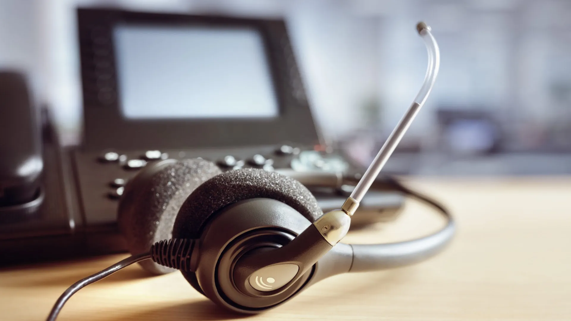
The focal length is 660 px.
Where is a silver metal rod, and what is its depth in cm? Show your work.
Location: (403, 122)
Opposite edges: (351, 212), (437, 44)
Span in pixels = sqrt((437 - 351)**2 + (212 - 44)**2) = 189 px
Physical span ~ 7.2 cm
Depth = focal length * physical span / span in pixels = 660 * 7.2 / 189 = 25.1 cm
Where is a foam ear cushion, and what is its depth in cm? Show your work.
Location: (235, 193)
Opposite edges: (175, 221), (300, 183)
Span in pixels = sqrt((300 - 175)**2 + (221 - 183)**2) = 131 px
Physical span ~ 5.3 cm
Depth = focal length * physical span / span in pixels = 660 * 5.3 / 131 = 26.7 cm
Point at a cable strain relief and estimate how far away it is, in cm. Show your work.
Location: (176, 253)
Opposite edges: (150, 251), (197, 255)
Span in pixels = sqrt((197 - 150)**2 + (255 - 251)**2) = 47 px
Physical span ~ 1.8 cm
Depth = focal length * physical span / span in pixels = 660 * 1.8 / 47 = 25.3 cm
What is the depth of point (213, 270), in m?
0.254
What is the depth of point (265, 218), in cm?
25.3
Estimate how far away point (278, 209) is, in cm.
25.7
